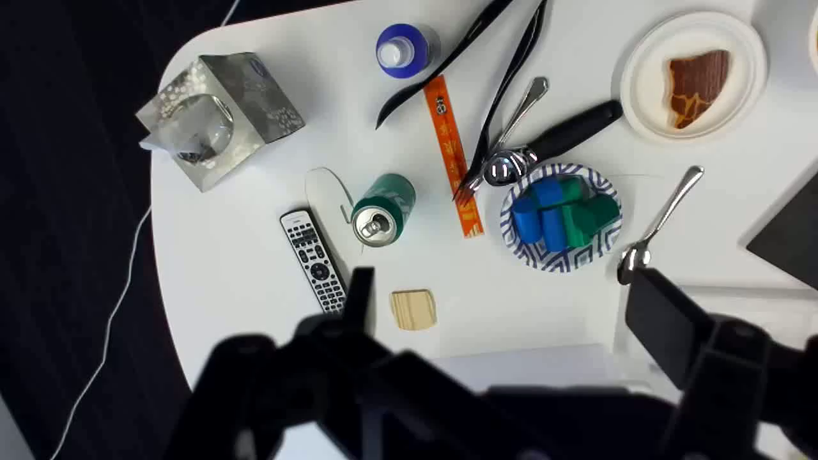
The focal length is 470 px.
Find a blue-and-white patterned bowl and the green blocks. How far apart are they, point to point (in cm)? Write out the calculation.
Blue-and-white patterned bowl: at (556, 260), depth: about 63.3 cm
Green blocks: at (580, 223), depth: about 57.6 cm
Offset in the image plane: about 5.0 cm
Depth offset = 63.3 - 57.6 = 5.7 cm
Distance = sqrt(offset in the image plane^2 + depth offset^2) = sqrt(5.0^2 + 5.7^2) = 7.6 cm
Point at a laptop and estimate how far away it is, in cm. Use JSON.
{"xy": [792, 232], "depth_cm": 60.3}
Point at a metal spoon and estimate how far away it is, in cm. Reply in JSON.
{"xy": [658, 223], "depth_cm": 62.6}
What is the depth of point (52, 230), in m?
1.775
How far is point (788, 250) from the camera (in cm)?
61.2
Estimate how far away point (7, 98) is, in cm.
159.5
